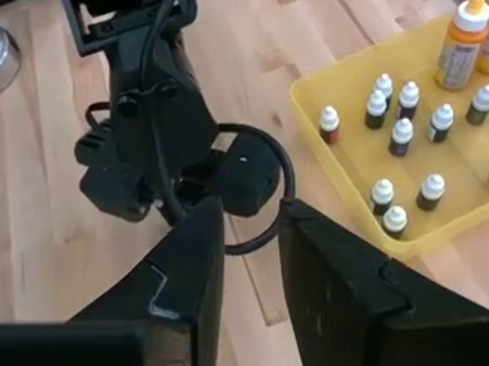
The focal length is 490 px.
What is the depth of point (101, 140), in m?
0.428
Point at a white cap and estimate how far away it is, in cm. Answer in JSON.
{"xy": [329, 122], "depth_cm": 47.0}
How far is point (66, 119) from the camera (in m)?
0.581
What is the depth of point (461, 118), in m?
0.484
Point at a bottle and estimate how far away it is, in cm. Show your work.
Location: (471, 18)
Opposite edges: (448, 31), (482, 44)
Size in the image = √((482 - 448)² + (44 - 31)²) = 36 px
Physical size ≈ 3.4 cm
Depth = focal length × physical size / size in the image = 490 × 3.4 / 36 = 46.3 cm
